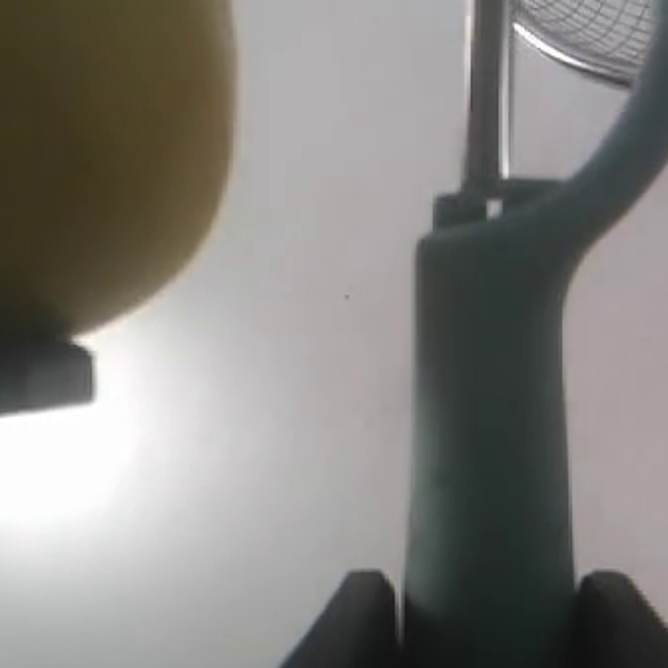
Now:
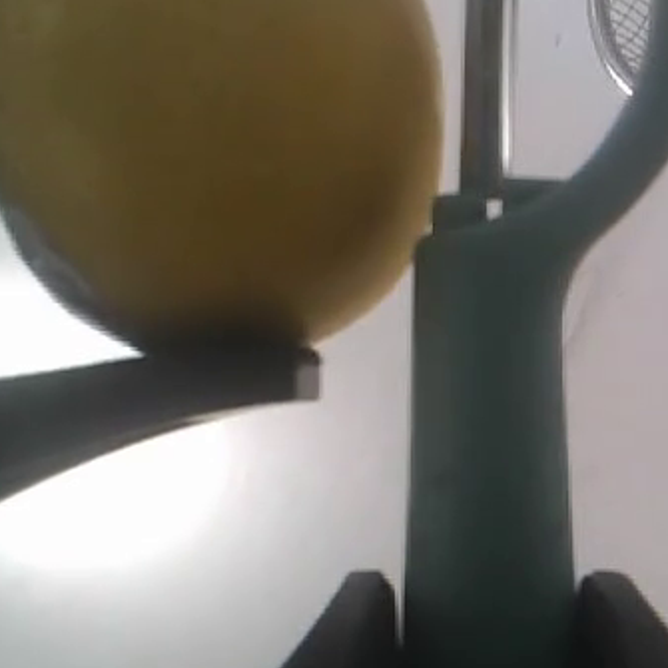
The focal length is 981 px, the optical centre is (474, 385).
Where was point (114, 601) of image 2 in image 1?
[3, 595]
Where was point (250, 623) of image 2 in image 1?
[146, 613]
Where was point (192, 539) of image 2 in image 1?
[84, 526]
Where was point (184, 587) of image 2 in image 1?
[76, 577]
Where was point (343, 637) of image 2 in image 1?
on the gripper
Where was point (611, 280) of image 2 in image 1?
hidden
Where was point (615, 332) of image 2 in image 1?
hidden
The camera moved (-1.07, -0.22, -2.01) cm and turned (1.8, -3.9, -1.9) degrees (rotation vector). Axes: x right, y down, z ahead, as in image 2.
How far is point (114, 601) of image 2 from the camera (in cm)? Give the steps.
Same point in image 1: (3, 595)
Lens distortion: small
Without the rotation = (3, 595) rotated by (-1.8, 3.9, 1.9) degrees = (73, 606)
Shift in x = 73 - 114 = -41 px
Pixels from centre = 73 - 474 = -401 px
Depth = (focal length * move right - pixels from centre * move ahead) / shift = (981 * (-1.07) - (-401) * (-2.01)) / (-41) = (-1049.67 - 806.01) / (-41) = -1855.68 / (-41) = 45.3 cm
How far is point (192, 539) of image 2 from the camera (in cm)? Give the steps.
Same point in image 1: (84, 526)
Lens distortion: small
Without the rotation = (84, 526) rotated by (-1.8, 3.9, 1.9) degrees = (153, 542)
Shift in x = 153 - 192 = -39 px
Pixels from centre = 153 - 474 = -321 px
Depth = (focal length * move right - pixels from centre * move ahead) / shift = (981 * (-1.07) - (-321) * (-2.01)) / (-39) = (-1049.67 - 645.21) / (-39) = -1694.88 / (-39) = 43.5 cm
